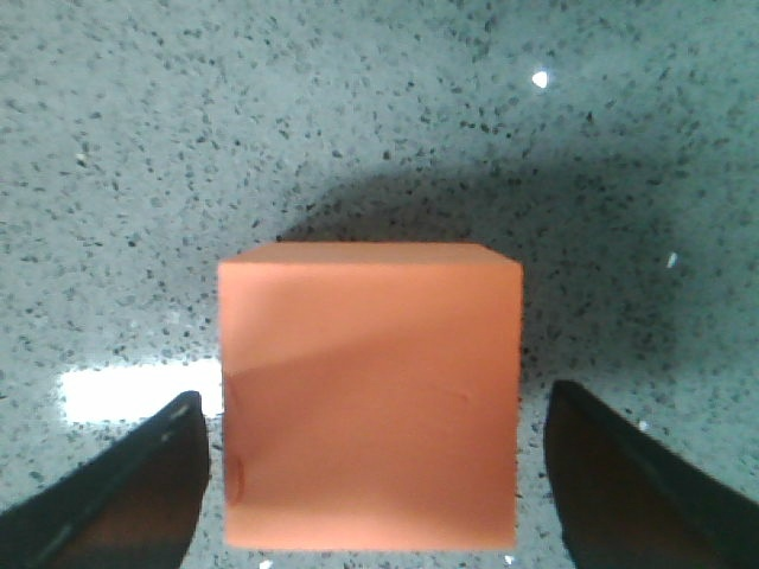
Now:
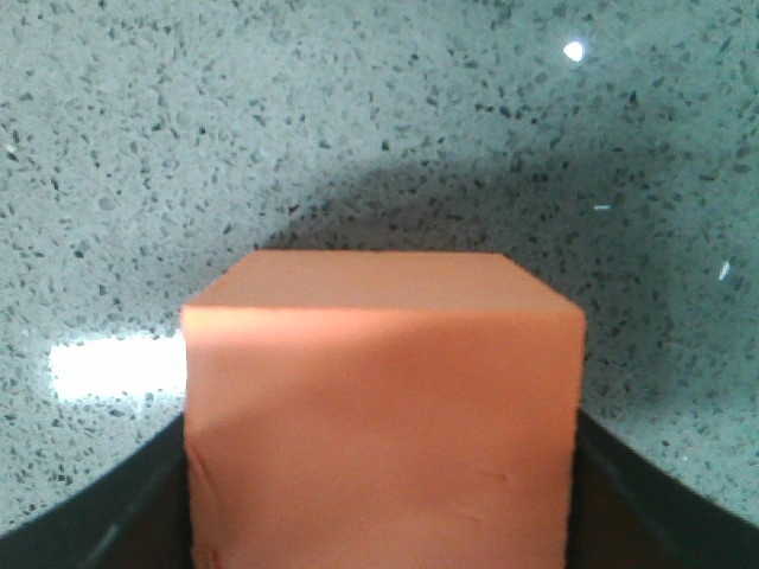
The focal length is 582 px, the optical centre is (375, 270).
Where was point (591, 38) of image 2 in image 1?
[553, 69]
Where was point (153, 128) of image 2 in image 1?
[197, 141]
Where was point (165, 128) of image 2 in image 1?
[207, 141]
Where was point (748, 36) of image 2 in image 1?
[682, 66]
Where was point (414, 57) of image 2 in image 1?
[410, 84]
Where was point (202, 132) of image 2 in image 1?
[237, 144]
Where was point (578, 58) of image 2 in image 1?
[543, 85]
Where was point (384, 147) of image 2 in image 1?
[386, 156]
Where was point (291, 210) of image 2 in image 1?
[308, 207]
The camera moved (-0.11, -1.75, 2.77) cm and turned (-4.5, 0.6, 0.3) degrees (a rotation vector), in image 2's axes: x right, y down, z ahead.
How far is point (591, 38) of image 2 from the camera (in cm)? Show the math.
In image 1: (553, 69)
Lens distortion: small
Without the rotation = (553, 69) rotated by (4.5, -0.6, -0.3) degrees = (551, 16)
Shift in x = 551 − 591 = -40 px
Pixels from centre = 551 − 375 = 176 px
Depth = (focal length × move right − pixels from centre × move ahead) ÷ shift = (582 × (-0.11) − 176 × 2.77) ÷ (-40) = (-64.02 − 487.52) ÷ (-40) = -551.54 ÷ (-40) = 13.8 cm
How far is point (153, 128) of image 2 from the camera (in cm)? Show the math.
In image 1: (197, 141)
Lens distortion: small
Without the rotation = (197, 141) rotated by (4.5, -0.6, -0.3) degrees = (186, 93)
Shift in y = 93 − 128 = -35 px
Pixels from centre = 93 − 270 = -177 px
Depth = (focal length × move down − pixels from centre × move ahead) ÷ shift = (582 × (-1.75) − (-177) × 2.77) ÷ (-35) = (-1018.5 − (-490.29)) ÷ (-35) = -528.21 ÷ (-35) = 15.1 cm
